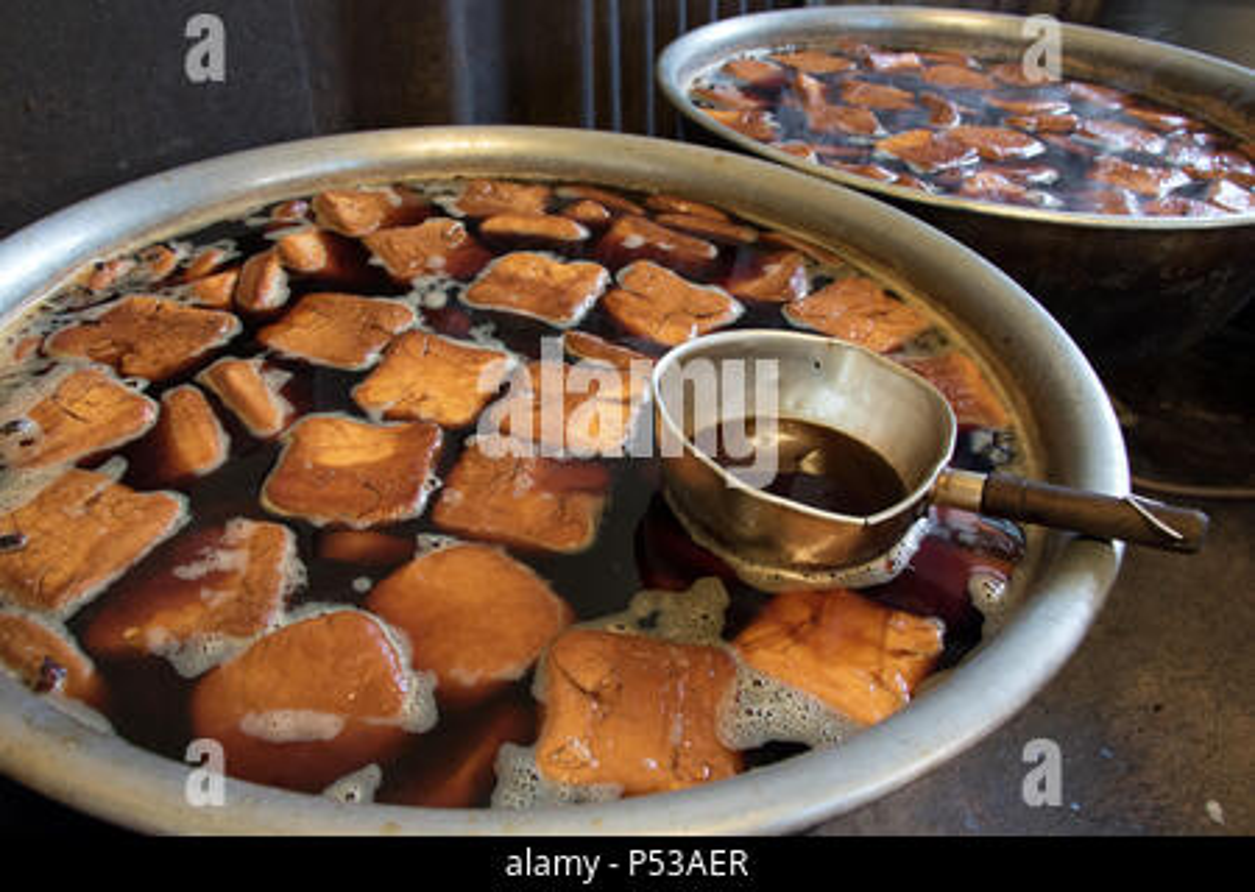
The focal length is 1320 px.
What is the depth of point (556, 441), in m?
0.766
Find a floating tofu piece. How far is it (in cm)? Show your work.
Pixel: (310, 703)
Endpoints: (193, 728), (416, 681)
Apparent span = sqrt((416 - 193)^2 + (728 - 681)^2) = 228 px
Physical span: about 10.6 cm
Depth = focal length * physical span / apparent span = 1320 * 10.6 / 228 = 61.4 cm
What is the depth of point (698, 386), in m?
0.749
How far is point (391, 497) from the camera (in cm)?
71.9
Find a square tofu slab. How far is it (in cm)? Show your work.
Pixel: (634, 712)
Endpoints: (545, 706), (720, 720)
Apparent span = sqrt((720 - 545)^2 + (720 - 706)^2) = 176 px
Physical span: about 8.3 cm
Depth = focal length * physical span / apparent span = 1320 * 8.3 / 176 = 62.3 cm
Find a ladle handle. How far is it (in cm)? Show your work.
Pixel: (1083, 511)
Endpoints: (941, 486), (1206, 533)
Apparent span = sqrt((1206 - 941)^2 + (533 - 486)^2) = 269 px
Physical span: about 12.7 cm
Depth = focal length * physical span / apparent span = 1320 * 12.7 / 269 = 62.3 cm
